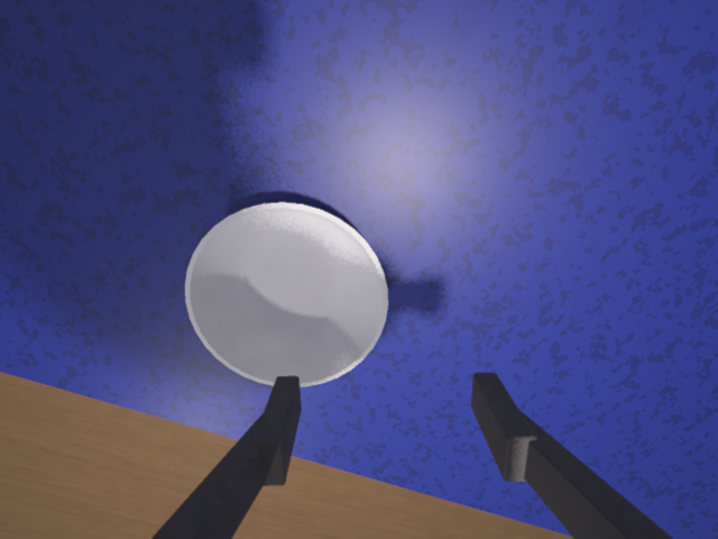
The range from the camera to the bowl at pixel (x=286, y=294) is 27.4 centimeters.
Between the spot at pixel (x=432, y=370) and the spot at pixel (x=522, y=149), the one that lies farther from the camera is the spot at pixel (x=432, y=370).
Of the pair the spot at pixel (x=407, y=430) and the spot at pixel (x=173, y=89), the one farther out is the spot at pixel (x=407, y=430).
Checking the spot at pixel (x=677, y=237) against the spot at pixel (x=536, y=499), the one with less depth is the spot at pixel (x=677, y=237).
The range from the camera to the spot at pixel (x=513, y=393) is 31.1 centimeters.
